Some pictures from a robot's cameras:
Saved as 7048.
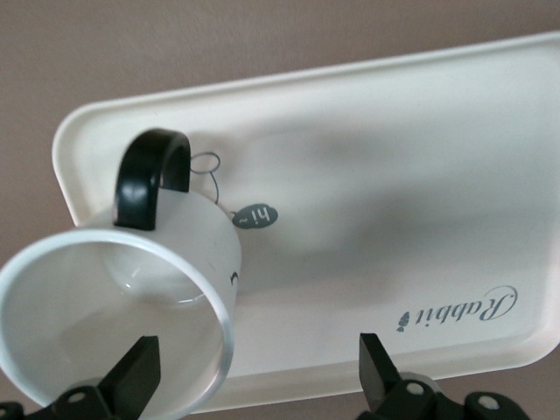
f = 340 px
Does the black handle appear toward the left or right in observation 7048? Left.
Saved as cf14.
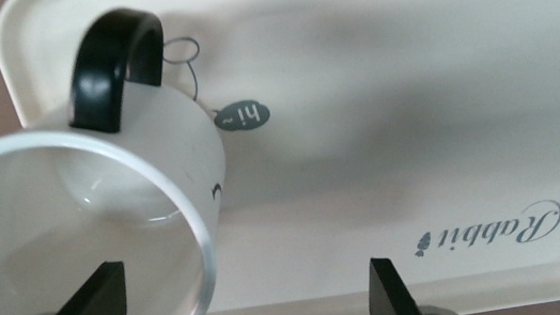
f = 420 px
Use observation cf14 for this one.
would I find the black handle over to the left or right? Left.
